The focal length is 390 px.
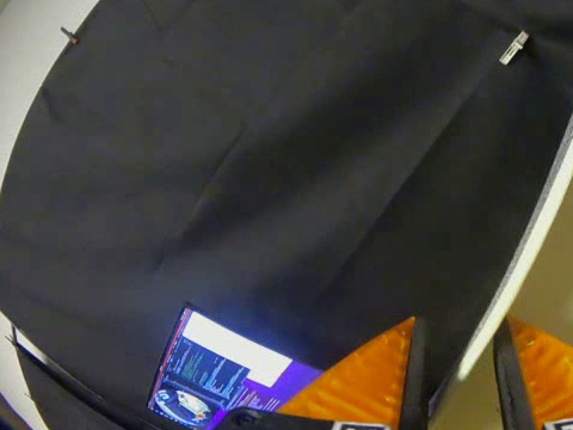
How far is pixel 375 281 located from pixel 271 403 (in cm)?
44.4

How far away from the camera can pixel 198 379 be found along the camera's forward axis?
2.888 feet

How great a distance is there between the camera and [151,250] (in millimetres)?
998

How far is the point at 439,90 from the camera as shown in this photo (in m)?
0.812

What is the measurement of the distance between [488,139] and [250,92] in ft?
1.926

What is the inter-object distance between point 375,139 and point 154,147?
0.566m

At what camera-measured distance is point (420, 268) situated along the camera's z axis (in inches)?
34.25

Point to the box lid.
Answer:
(540,219)

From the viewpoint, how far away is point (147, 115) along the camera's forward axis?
3.180ft

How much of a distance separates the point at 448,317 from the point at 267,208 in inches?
20.50

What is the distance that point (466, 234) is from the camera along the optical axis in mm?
842

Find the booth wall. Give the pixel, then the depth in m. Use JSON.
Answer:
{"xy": [259, 110], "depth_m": 0.899}

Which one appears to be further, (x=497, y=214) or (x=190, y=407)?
(x=190, y=407)

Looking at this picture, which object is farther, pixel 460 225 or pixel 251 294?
pixel 251 294

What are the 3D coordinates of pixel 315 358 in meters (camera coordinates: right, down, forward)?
(0.040, 0.411, 0.937)

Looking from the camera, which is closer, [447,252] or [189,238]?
[447,252]

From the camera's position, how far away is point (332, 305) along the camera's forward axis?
91.6 centimetres

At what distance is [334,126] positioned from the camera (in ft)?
2.849

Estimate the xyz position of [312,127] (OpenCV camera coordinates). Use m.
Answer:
(0.053, -0.225, 0.875)
